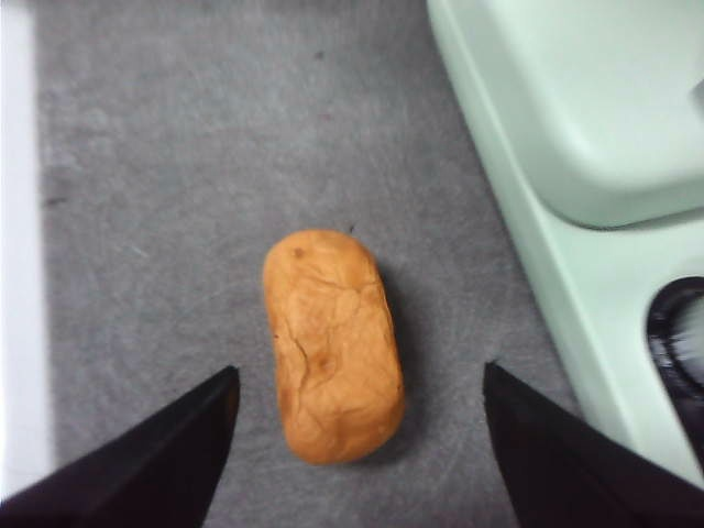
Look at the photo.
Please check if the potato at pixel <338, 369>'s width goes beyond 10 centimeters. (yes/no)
No
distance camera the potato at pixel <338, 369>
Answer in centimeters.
17.1 centimeters
